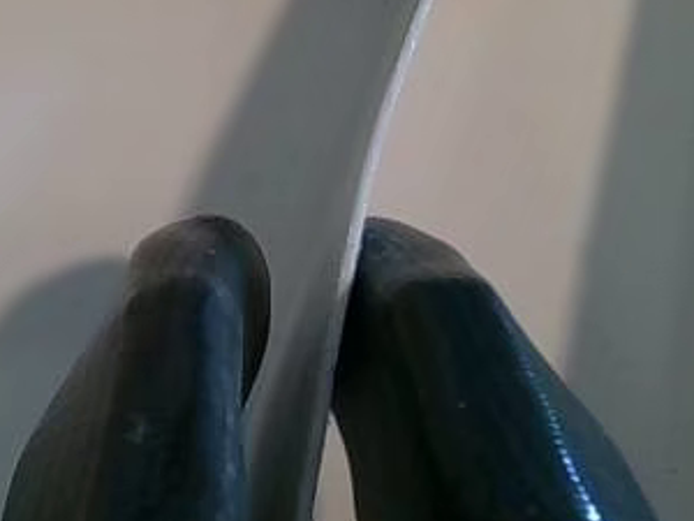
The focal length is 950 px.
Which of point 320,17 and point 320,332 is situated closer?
point 320,332

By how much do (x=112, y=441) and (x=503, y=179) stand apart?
95 millimetres

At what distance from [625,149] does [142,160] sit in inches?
2.95

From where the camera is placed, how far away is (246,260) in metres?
0.086

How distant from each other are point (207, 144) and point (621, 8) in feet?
0.270

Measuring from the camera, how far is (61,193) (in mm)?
127

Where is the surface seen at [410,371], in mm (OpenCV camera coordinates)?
(5, 8, 73)

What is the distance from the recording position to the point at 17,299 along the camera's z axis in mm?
116

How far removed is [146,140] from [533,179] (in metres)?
0.058

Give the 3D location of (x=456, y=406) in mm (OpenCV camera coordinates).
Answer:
(7, 10, 69)

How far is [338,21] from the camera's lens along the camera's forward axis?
0.156m

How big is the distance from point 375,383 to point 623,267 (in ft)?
0.246

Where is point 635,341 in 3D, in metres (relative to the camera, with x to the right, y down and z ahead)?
(0.038, 0.011, 0.137)

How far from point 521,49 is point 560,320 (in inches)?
2.01

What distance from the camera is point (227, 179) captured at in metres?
0.134

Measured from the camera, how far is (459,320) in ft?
0.244

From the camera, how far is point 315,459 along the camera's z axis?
89 mm

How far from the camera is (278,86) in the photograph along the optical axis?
14.7 cm

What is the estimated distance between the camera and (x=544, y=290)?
138 millimetres

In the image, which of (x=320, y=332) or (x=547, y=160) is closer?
(x=320, y=332)
